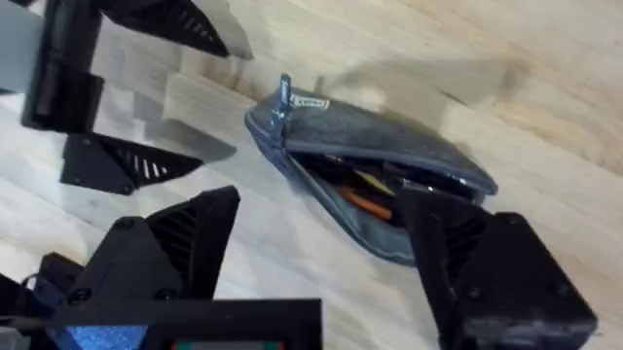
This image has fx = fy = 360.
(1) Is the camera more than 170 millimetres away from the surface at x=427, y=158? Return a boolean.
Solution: true
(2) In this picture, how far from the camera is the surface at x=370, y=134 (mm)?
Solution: 292 millimetres
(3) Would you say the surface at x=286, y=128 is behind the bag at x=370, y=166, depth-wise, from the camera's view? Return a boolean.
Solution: false
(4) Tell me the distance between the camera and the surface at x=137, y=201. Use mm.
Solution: 425 millimetres
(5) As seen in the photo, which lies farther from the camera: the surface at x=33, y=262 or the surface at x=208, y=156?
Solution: the surface at x=33, y=262
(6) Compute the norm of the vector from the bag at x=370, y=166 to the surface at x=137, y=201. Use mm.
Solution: 283 millimetres
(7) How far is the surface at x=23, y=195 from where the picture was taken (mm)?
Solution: 447 millimetres
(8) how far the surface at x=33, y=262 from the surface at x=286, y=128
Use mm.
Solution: 417 millimetres
